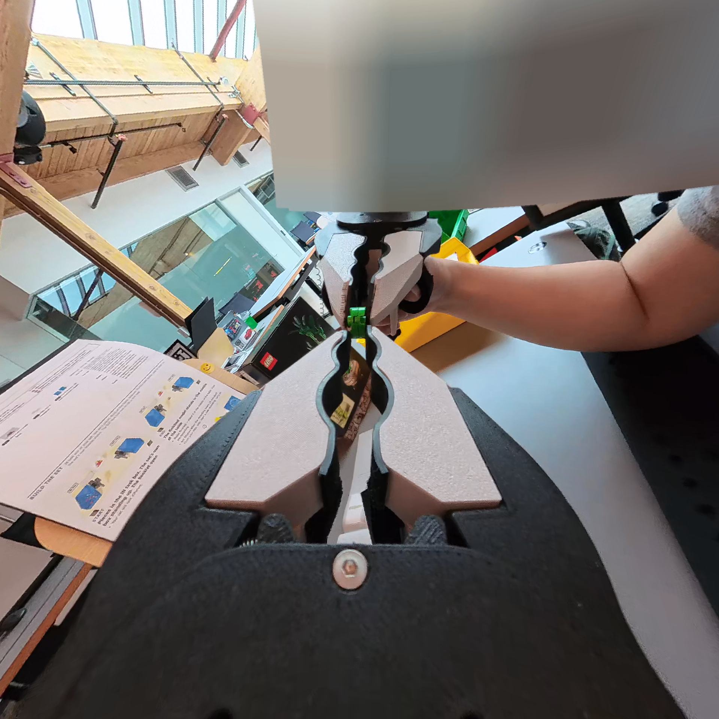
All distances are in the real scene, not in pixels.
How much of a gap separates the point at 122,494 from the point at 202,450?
0.49 m

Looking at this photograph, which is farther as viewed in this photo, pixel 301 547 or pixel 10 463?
pixel 10 463

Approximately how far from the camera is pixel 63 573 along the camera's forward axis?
1.26 metres

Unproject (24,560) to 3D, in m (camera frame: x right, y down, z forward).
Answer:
(-3.110, 1.869, 2.800)

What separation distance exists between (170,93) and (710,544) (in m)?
6.30

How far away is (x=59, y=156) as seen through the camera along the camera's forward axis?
368.2 centimetres

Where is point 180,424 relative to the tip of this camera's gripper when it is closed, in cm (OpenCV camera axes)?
(-30.4, 12.6, 36.2)

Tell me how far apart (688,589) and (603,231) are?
0.68 metres

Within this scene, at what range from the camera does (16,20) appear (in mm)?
1768

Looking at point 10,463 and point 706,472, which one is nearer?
point 706,472

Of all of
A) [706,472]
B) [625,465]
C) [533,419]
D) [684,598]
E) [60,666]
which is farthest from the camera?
[533,419]

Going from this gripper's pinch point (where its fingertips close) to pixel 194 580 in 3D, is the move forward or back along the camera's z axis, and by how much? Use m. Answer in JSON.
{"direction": "back", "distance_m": 0.104}

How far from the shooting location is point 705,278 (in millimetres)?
259

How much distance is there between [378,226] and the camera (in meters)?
0.23

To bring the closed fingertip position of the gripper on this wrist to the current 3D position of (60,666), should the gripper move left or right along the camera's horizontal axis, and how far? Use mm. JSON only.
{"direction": "left", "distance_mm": 43}

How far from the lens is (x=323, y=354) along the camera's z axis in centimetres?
11.3

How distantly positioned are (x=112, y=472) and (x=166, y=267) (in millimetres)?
5245

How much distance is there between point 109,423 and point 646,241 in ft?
2.37

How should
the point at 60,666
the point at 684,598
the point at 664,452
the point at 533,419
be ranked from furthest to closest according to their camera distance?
the point at 533,419
the point at 664,452
the point at 684,598
the point at 60,666

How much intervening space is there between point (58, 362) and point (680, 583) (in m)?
0.86

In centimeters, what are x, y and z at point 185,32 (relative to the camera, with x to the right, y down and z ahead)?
(-279.4, -524.8, 484.5)

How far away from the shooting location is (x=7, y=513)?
269.7 centimetres

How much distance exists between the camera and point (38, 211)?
8.240 feet

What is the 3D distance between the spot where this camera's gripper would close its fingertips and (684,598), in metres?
0.32

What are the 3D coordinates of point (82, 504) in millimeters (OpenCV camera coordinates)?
(-369, 193, 402)

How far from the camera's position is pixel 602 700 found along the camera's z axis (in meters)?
0.04

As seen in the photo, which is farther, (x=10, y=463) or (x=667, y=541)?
(x=10, y=463)
